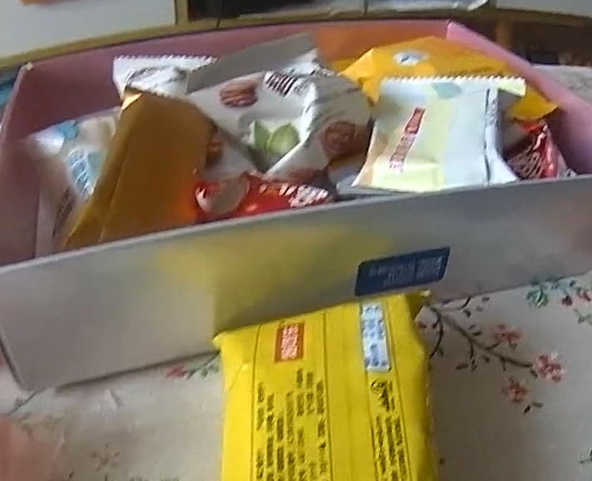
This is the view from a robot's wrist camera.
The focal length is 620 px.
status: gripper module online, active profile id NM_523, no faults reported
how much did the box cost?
i can't tell the price of the box from this photo.
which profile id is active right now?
NM_523
Check: the yellow packet near (330,434) nearer than 300 millimeters to camera?
Yep
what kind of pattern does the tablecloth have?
it has a floral pattern with small reddish flowers and dark stems on a pale background.
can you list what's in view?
an open box, assorted wrapped packets, a tablecloth
